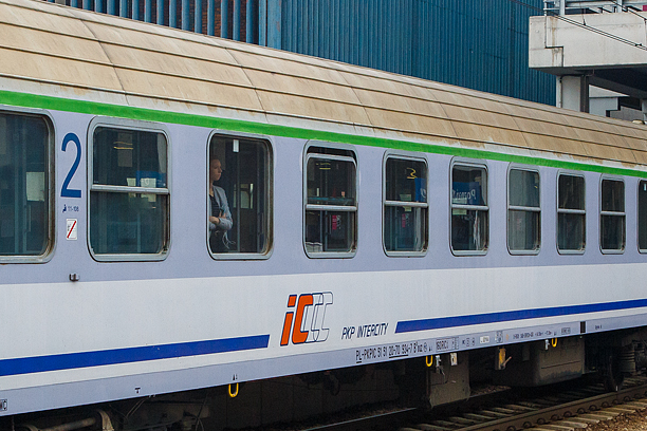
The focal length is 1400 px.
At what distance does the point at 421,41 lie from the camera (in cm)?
5084

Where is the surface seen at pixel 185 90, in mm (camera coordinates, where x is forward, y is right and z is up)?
(9847, -975, 885)

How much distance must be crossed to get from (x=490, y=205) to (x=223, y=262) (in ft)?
15.2

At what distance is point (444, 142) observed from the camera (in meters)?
13.3

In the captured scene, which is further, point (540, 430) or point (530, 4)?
point (530, 4)

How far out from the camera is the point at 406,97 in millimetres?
13082

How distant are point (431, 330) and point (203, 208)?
3914mm

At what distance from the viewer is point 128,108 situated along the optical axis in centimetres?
921

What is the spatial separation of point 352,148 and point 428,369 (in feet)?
10.0

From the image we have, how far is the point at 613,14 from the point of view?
31819 millimetres

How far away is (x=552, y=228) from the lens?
1551cm

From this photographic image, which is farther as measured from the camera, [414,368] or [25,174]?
[414,368]

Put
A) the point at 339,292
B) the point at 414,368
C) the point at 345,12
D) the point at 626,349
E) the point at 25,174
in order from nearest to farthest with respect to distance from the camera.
the point at 25,174
the point at 339,292
the point at 414,368
the point at 626,349
the point at 345,12

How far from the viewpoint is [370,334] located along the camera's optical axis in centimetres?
1214

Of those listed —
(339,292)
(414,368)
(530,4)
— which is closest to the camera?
(339,292)

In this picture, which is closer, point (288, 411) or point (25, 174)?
point (25, 174)

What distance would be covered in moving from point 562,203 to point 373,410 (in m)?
3.28

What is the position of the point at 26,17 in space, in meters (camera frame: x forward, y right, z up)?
(8.86, -1.89, 1.27)

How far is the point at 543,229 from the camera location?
603 inches

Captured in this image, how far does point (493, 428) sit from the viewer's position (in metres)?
14.5

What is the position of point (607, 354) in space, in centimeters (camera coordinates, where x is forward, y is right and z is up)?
(1859, 372, -183)

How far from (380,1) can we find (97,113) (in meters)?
39.8

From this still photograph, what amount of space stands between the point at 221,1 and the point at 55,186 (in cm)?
3603
